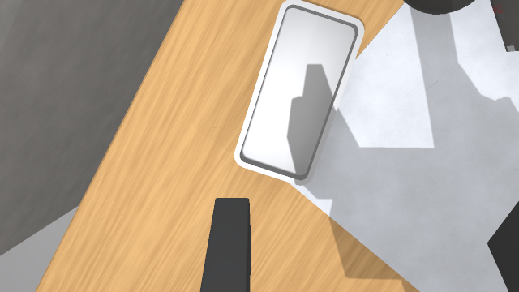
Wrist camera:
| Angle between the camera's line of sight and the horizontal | 79° |
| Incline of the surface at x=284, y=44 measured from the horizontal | 0° |
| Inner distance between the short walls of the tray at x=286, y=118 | 14.0cm |
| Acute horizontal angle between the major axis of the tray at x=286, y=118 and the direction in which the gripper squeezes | 72° |
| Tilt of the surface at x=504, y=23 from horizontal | 90° |
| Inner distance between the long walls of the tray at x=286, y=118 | 6.3cm |
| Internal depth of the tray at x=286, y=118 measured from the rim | 1.8cm |
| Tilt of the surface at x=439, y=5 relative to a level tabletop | 67° |
